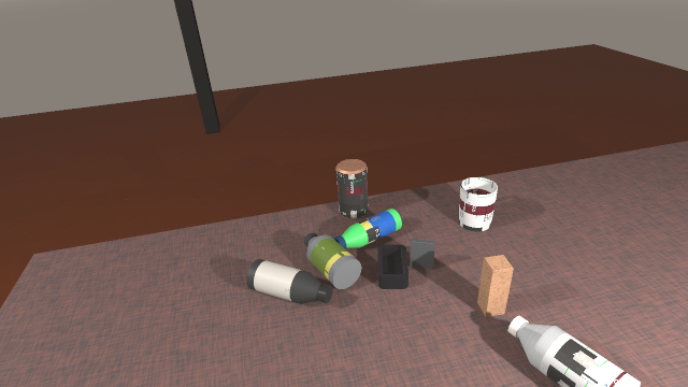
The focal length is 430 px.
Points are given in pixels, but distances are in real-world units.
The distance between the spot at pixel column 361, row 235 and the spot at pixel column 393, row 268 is 92 mm.
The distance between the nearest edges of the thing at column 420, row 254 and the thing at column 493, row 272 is 106 mm.
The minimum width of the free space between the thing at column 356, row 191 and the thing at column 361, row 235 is 47 mm.
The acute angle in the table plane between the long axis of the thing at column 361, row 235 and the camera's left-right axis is 33°.
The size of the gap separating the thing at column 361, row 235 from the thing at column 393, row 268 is 34 mm.
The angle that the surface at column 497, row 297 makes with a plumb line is 0°.
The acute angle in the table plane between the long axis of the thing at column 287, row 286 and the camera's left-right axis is 24°.
